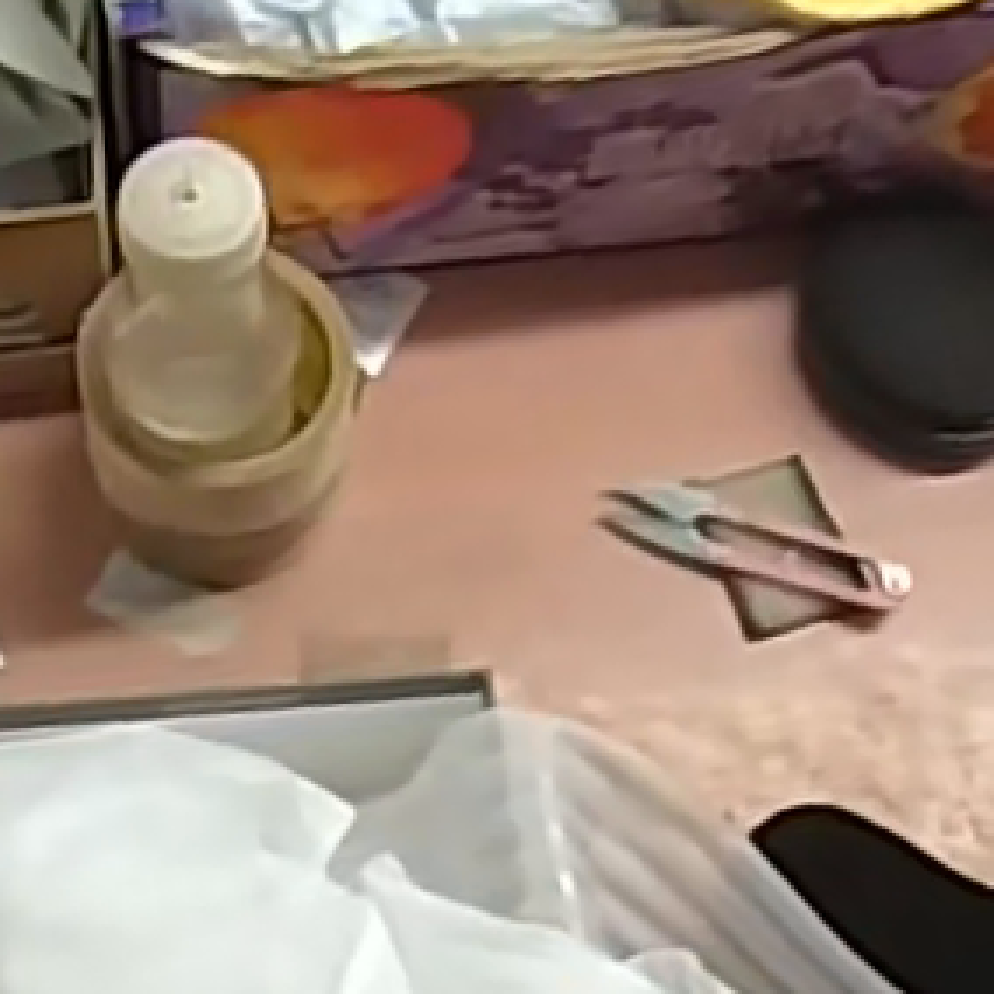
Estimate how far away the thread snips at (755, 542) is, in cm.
71.4
